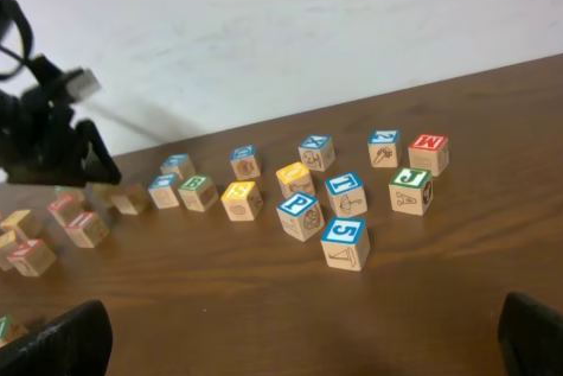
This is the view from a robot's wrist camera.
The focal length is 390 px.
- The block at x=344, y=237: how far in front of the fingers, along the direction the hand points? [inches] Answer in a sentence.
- The remaining forward travel before the fingers are even with the block at x=344, y=237 is 7.5 in.
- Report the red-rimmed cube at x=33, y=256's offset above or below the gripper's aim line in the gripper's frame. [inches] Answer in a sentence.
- For the arm to point straight at the red-rimmed cube at x=33, y=256, its up/down shift in the gripper's frame is 6.4 in down.
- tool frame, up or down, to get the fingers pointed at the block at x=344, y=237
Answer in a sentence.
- In gripper coordinates, pointing straight at the block at x=344, y=237 requires the gripper to move down.
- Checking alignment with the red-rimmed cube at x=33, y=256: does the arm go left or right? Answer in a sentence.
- The red-rimmed cube at x=33, y=256 is positioned to the gripper's left.
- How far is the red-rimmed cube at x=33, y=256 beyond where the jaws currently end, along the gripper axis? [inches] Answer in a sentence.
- Ignoring sideways offset, the red-rimmed cube at x=33, y=256 is ahead of the fingertips along the gripper's pointing direction by 10.8 in.
